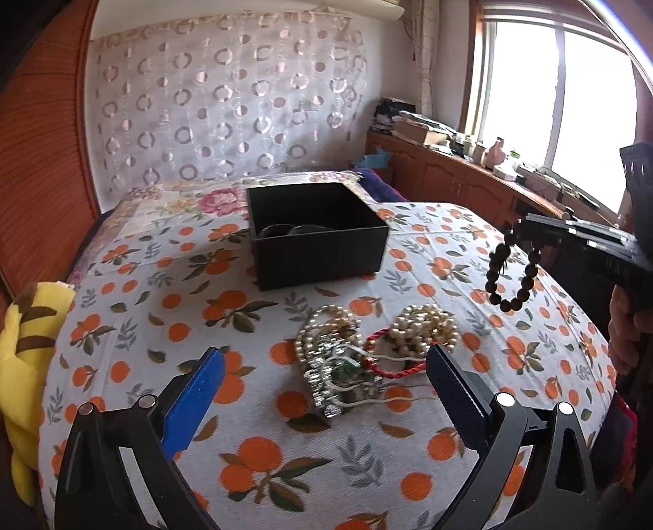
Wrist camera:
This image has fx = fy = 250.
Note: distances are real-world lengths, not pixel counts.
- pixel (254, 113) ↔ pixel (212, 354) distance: 81.6 inches
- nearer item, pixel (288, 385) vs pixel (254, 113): Pixel (288, 385)
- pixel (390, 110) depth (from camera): 69.0 inches
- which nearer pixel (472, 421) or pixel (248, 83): Pixel (472, 421)
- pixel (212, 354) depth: 3.8 inches
